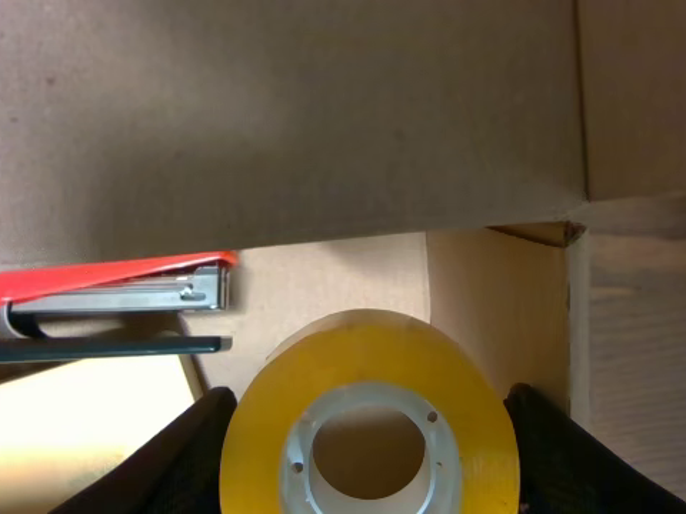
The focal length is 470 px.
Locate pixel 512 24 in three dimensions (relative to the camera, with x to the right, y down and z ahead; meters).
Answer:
(0.026, -0.036, 0.070)

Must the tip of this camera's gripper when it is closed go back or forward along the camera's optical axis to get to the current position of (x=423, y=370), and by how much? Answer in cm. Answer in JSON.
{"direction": "back", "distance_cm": 1.8}

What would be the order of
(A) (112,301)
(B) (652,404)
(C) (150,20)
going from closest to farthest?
(C) (150,20), (A) (112,301), (B) (652,404)

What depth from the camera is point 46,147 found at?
70 mm

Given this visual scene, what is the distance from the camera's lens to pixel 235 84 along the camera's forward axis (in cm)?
7.0

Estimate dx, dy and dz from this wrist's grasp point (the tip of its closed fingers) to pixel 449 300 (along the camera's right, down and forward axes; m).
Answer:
(0.031, -0.020, 0.056)

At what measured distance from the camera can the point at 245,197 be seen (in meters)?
0.072

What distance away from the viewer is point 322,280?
172 mm

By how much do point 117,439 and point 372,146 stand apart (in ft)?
0.492

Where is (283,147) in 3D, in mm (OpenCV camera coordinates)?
(-9, -17, 71)

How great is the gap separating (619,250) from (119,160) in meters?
0.179

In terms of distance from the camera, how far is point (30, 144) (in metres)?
0.070

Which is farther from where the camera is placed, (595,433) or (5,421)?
(595,433)

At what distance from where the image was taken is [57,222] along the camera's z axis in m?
0.071

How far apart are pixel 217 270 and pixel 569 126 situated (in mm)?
118

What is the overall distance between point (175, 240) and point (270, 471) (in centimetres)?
4.1

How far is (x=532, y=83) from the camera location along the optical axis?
0.071 m

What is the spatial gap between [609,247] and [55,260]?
0.599 feet

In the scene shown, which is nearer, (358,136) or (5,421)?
(358,136)

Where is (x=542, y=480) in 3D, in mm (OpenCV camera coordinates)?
(35, 39, 79)

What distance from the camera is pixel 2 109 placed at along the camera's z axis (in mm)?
70

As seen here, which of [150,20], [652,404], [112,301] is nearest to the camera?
[150,20]

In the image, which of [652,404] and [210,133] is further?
[652,404]

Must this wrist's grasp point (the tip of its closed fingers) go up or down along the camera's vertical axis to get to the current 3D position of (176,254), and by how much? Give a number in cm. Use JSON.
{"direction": "up", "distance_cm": 3.5}

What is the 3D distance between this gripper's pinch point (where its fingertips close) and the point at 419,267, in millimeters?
87

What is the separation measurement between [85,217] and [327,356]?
0.043 metres

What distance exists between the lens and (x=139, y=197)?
2.81 inches
